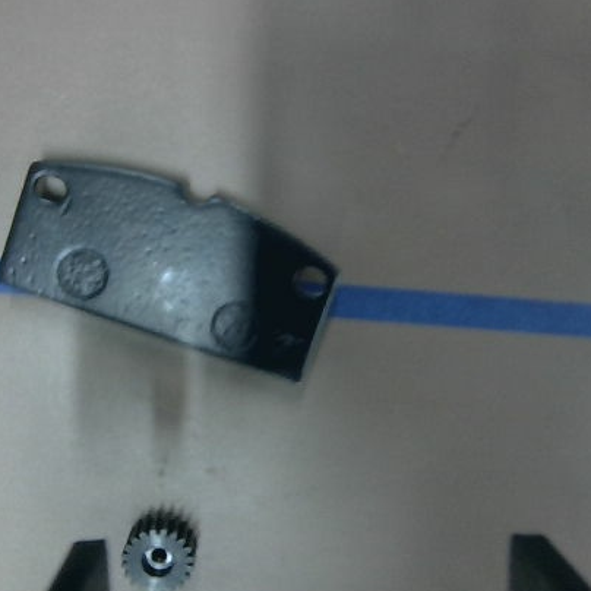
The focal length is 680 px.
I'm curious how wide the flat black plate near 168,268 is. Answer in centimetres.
That'd be about 4.0 cm.
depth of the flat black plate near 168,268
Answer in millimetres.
It's about 187 mm away.
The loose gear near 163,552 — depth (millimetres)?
Maybe 211 mm.
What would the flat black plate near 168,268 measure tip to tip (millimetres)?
My estimate is 89 mm.
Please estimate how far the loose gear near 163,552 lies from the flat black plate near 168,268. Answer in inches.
Somewhere around 3.6 in.
